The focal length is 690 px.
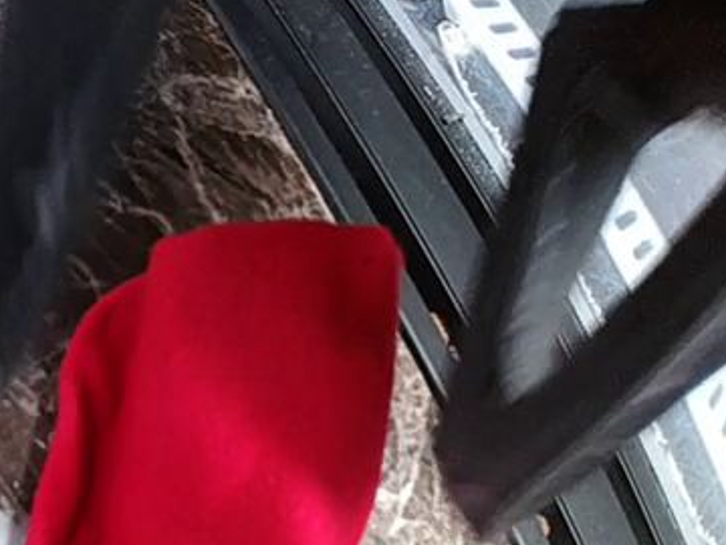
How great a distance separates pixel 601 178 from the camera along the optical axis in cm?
7.8

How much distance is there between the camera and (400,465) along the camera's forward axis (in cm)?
13.5

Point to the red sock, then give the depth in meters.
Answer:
(224,432), 0.083 meters

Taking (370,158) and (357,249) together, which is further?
(370,158)

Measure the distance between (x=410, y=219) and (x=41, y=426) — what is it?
0.10m

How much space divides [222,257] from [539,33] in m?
0.19

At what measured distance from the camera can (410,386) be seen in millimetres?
144

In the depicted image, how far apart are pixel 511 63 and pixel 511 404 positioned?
17.1cm

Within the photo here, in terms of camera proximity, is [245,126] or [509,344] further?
[245,126]

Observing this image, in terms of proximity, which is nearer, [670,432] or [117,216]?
[117,216]

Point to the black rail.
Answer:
(456, 293)

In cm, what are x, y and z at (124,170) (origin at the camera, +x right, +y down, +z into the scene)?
(-4.6, -2.0, 12.7)

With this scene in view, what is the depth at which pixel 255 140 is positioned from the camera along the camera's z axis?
14.8cm

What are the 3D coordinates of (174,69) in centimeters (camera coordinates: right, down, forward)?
(-4.1, -4.5, 14.4)

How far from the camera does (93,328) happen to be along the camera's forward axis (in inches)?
4.04

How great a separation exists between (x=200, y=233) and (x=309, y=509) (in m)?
0.04

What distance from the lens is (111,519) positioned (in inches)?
3.60

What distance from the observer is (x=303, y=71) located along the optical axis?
168 mm

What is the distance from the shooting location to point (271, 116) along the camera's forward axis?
0.15 meters
